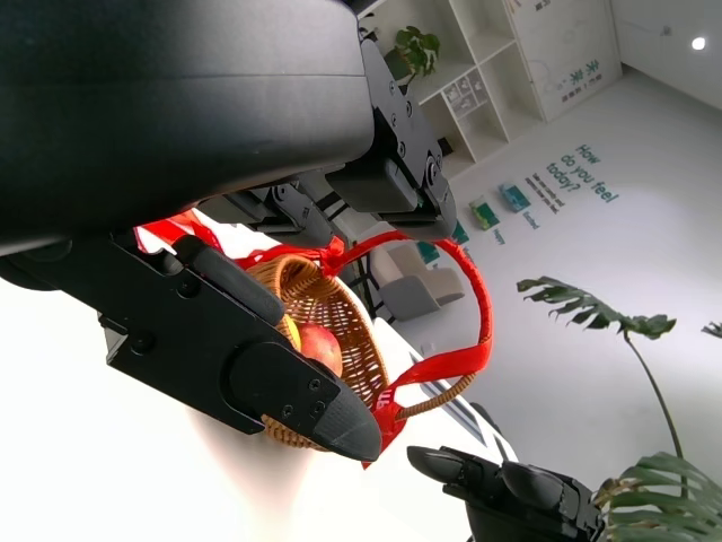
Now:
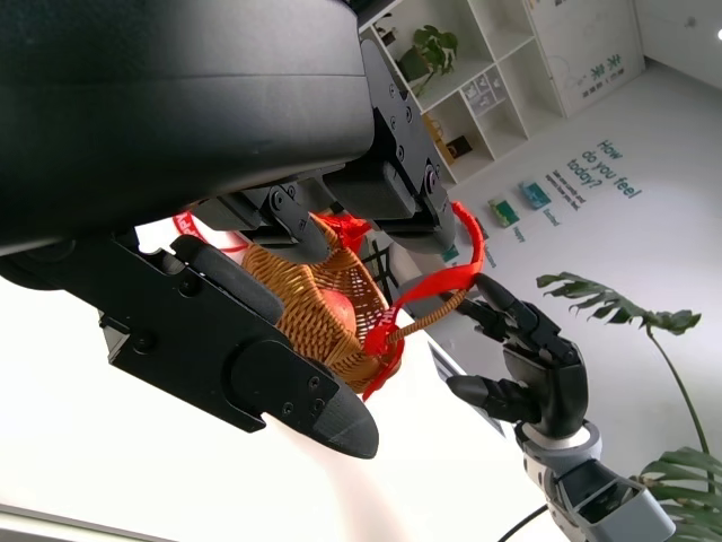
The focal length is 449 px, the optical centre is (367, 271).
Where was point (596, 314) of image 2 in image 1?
[575, 319]
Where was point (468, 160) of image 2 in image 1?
[449, 162]
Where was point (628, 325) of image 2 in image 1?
[606, 330]
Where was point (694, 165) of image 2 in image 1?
[668, 171]
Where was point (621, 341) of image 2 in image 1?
[598, 344]
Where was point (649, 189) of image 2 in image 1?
[626, 194]
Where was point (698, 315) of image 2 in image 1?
[674, 320]
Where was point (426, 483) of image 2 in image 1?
[409, 509]
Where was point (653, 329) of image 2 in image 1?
[630, 333]
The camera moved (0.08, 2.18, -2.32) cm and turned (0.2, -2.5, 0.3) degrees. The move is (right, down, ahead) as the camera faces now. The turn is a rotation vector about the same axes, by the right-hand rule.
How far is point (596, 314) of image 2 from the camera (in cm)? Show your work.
Same point in image 1: (575, 319)
Lens distortion: small
Corrected for the turn = (575, 319) rotated by (-0.2, 2.5, -0.3) degrees = (600, 320)
Parallax in y = 320 - 314 = 6 px, too small to triangulate
Estimated depth: about 169.2 cm
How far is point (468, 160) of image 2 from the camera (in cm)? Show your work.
Same point in image 1: (449, 162)
Lens distortion: small
Corrected for the turn = (449, 162) rotated by (-0.2, 2.5, -0.3) degrees = (469, 162)
Parallax in y = 162 - 160 = 2 px, too small to triangulate
Estimated depth: about 405.9 cm
